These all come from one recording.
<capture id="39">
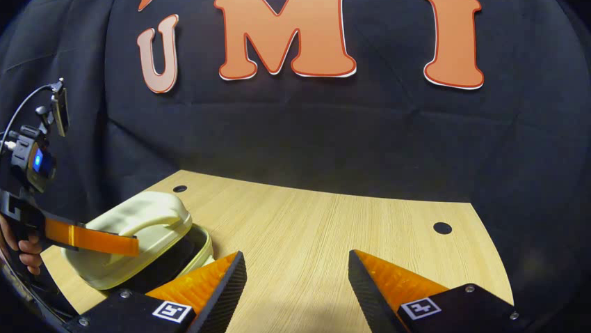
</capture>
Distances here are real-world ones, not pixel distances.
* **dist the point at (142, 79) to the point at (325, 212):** 77.4 cm
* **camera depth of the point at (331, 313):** 30.9 cm
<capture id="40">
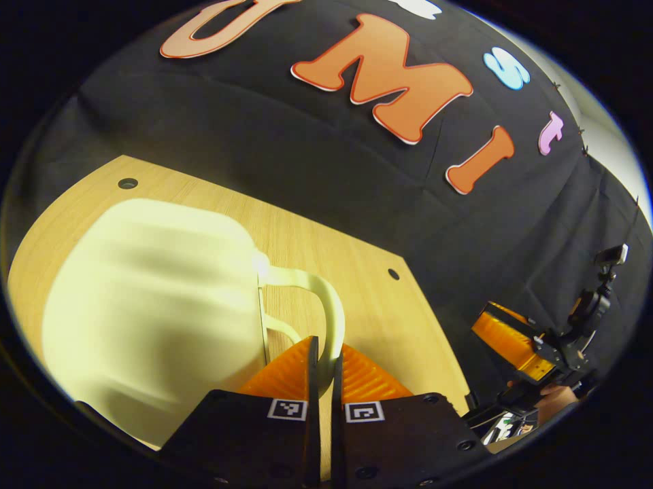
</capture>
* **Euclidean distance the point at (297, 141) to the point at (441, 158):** 39.3 cm
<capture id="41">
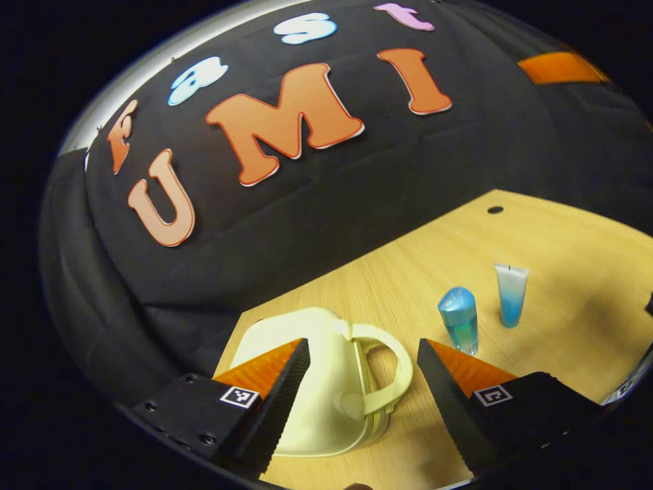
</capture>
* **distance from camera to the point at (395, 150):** 52.3 cm
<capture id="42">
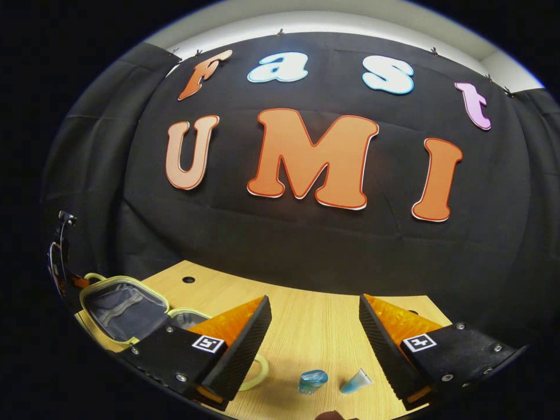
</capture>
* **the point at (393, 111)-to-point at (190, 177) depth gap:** 19.0 cm
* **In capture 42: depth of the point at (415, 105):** 40.5 cm
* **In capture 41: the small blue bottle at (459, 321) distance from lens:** 17.2 cm
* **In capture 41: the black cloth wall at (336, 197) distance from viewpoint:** 58.9 cm
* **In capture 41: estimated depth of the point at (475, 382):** 6.6 cm
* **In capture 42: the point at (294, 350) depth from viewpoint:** 34.1 cm
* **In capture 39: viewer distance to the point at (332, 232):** 52.1 cm
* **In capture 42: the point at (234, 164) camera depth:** 59.7 cm
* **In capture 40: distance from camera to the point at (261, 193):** 56.5 cm
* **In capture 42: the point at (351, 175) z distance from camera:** 49.7 cm
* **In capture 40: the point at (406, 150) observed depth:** 49.1 cm
